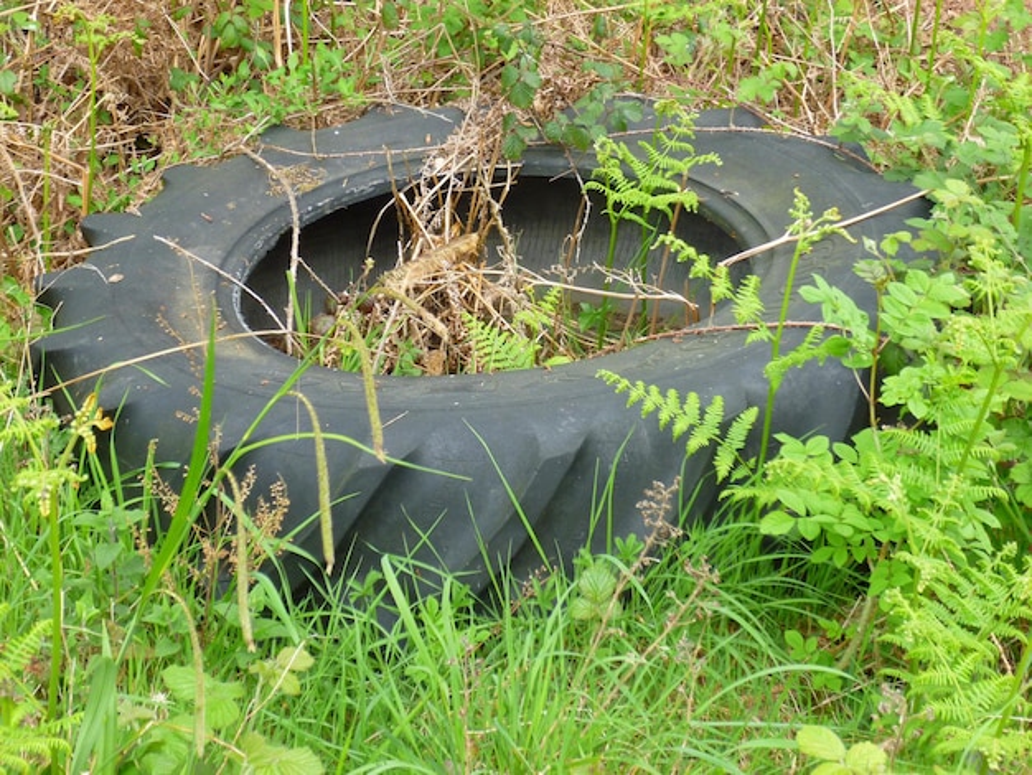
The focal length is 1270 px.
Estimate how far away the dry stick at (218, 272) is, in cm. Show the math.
Opposite edges: (153, 236), (291, 328)
Real size: about 35.1 cm
Apparent size = sqrt((291 - 153)^2 + (328 - 236)^2) = 166 px
Distance from the camera = focal length * real size / apparent size = 1270 * 35.1 / 166 = 268.5 cm
